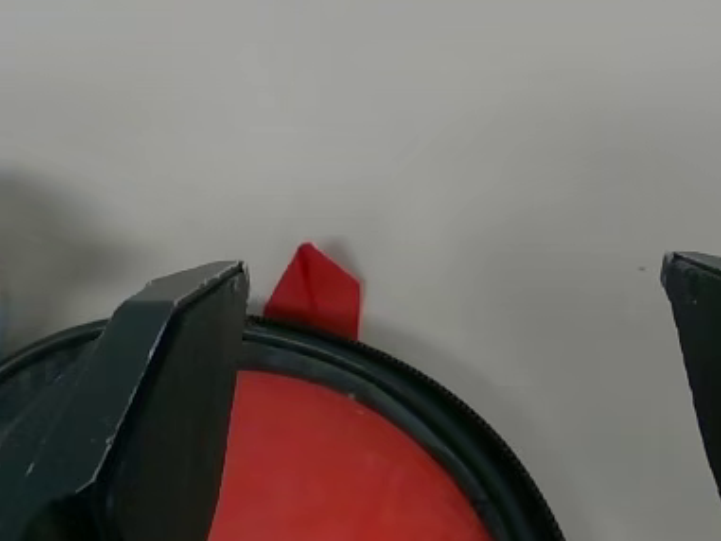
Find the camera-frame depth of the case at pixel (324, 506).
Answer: Roughly 18 cm.
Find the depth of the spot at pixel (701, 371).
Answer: Roughly 9 cm.
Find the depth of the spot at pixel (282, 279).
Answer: Roughly 20 cm.
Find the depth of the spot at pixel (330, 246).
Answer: Roughly 21 cm.
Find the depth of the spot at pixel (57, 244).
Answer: Roughly 22 cm.
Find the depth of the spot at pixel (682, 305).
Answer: Roughly 10 cm.
